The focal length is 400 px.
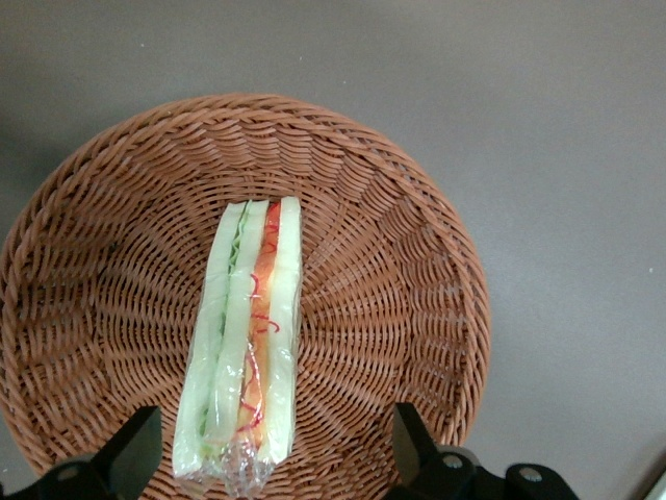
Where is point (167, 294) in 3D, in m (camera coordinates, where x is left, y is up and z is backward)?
(0.113, -0.026, -0.270)

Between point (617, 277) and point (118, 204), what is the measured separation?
36.0 centimetres

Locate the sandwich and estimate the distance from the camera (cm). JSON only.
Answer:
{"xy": [248, 334], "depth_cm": 19.1}

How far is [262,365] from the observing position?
0.609 ft

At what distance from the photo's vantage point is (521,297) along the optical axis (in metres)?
0.304

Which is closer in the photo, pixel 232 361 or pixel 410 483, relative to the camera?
pixel 410 483

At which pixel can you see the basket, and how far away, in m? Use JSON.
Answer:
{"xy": [417, 207], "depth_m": 0.236}

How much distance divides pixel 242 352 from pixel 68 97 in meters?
0.214

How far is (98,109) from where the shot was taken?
266 mm

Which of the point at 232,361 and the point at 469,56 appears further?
the point at 469,56

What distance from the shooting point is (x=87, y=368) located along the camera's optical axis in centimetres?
27.0

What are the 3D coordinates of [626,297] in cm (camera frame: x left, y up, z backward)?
(-22.6, -3.3, -31.1)

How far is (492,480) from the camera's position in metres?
0.101

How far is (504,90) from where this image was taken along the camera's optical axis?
0.285 meters

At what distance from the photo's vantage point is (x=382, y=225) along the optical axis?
0.273 m

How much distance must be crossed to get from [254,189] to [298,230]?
5.5 cm

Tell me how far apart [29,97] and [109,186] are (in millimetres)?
95

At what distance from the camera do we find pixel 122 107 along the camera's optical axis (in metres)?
0.267

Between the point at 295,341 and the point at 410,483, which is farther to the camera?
the point at 295,341
